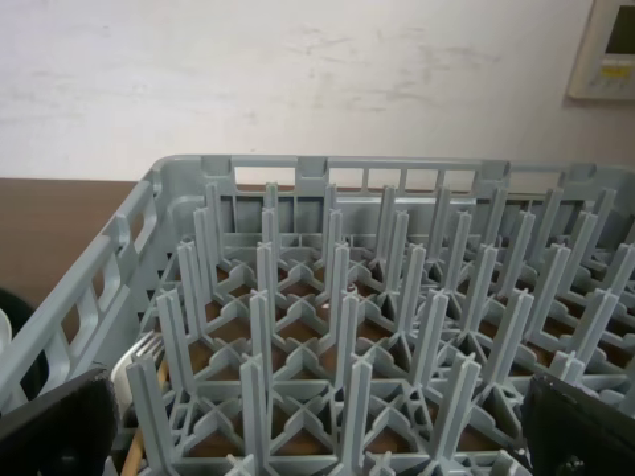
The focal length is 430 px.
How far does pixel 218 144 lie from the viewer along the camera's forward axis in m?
0.603

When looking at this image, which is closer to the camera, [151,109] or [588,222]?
[588,222]

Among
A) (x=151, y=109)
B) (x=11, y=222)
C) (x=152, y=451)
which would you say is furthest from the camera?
(x=151, y=109)

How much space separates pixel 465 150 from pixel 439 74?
11.4cm

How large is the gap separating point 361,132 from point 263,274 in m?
0.318

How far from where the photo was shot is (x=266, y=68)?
554 mm

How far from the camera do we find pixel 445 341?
343 mm

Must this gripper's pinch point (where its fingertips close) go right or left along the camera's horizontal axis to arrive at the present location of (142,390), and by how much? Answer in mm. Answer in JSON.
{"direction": "left", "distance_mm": 90}

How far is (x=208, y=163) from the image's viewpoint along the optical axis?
43.5 centimetres

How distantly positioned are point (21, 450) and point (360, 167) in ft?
1.306

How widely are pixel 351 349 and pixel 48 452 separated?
226 mm

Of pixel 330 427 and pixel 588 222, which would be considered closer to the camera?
pixel 330 427

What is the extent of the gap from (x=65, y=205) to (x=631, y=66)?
0.765 metres

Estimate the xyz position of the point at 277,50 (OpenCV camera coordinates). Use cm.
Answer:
(-5.1, -23.8, 54.4)

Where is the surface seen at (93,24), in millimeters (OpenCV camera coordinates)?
(-277, -264, 525)

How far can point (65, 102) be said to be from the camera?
569mm

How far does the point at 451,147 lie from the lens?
610mm

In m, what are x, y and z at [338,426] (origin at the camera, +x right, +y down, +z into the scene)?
(0.013, 0.118, 0.267)

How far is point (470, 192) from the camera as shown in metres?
0.444

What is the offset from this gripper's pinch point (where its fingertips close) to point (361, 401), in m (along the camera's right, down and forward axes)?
(0.023, 0.052, 0.131)

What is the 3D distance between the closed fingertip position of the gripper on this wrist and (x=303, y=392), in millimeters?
206

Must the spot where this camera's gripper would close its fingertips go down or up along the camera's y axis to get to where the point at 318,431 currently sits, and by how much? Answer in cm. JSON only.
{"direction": "down", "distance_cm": 8.5}

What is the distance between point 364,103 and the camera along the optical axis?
1.897 feet

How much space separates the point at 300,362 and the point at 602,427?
0.845 ft

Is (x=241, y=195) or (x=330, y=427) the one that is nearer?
(x=330, y=427)

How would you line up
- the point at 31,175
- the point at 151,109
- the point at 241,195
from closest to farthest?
the point at 241,195
the point at 151,109
the point at 31,175

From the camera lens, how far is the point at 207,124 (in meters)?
0.589
